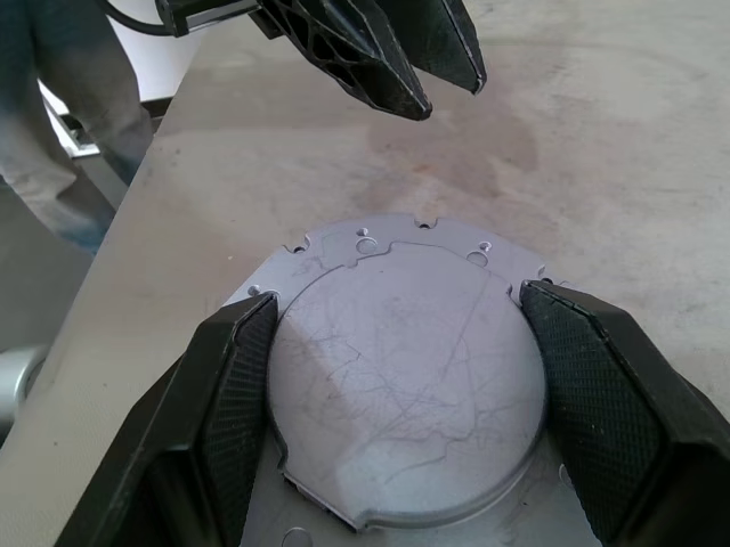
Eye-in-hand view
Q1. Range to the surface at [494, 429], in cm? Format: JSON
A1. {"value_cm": 8.2}

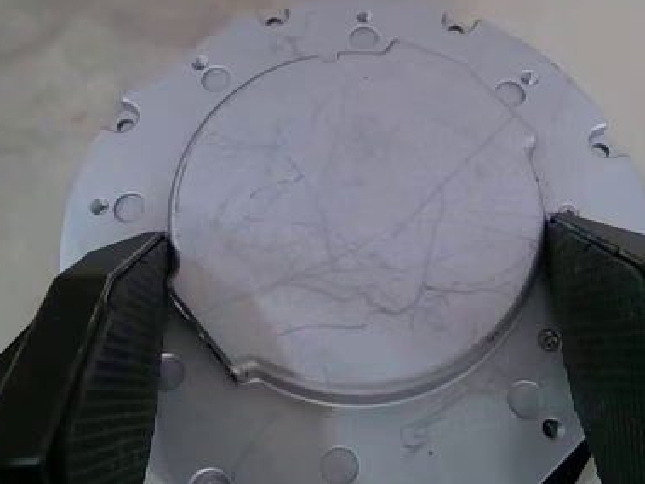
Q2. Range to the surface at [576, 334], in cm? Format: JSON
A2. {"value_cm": 8.9}

